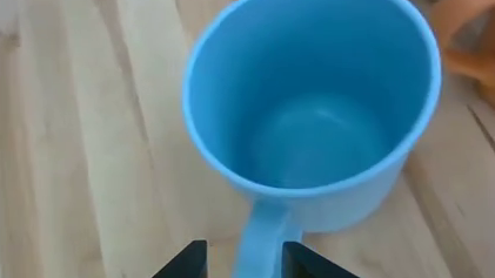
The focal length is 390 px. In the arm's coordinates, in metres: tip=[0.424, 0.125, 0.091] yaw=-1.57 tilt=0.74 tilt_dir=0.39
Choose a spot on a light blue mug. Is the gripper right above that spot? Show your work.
Light blue mug: pixel (313, 101)
Where the gripper would land: (276, 270)
Error right in the image ≈ 0.014 m
Error up in the image ≈ 0.099 m
Image right, in the arm's axes = (cos(yaw), sin(yaw)) = (cos(-1.57), sin(-1.57)) = (0.001, -1.000)
Image up, in the arm's axes = (-sin(yaw), cos(yaw)) = (1.000, 0.001)
Move = error right × image right + error up × image up = 0.014 × (0.001, -1.000) + 0.099 × (1.000, 0.001) = (0.099, -0.014) m
Goal = tip + move = (0.424, 0.125) + (0.099, -0.014) = (0.523, 0.111) m
Length of the move = √(0.099² + (-0.014)²) = 0.100 m
Lined up (within 0.02 m)? 0.100 ≥ 0.02, so no
